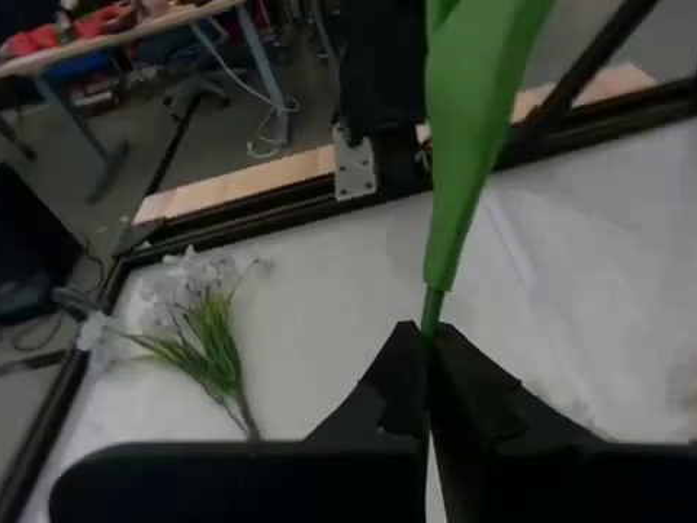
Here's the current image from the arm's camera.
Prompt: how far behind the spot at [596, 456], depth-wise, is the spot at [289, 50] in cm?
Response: 364.3

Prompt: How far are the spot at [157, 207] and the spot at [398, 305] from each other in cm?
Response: 44.0

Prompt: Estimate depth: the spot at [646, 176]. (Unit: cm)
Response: 46.1

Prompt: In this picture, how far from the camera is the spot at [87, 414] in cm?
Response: 45.8

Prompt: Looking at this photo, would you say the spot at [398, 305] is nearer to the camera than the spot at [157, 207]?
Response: Yes

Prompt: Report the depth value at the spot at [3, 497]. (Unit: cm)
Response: 40.1

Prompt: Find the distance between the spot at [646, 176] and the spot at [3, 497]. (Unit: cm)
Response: 65.4

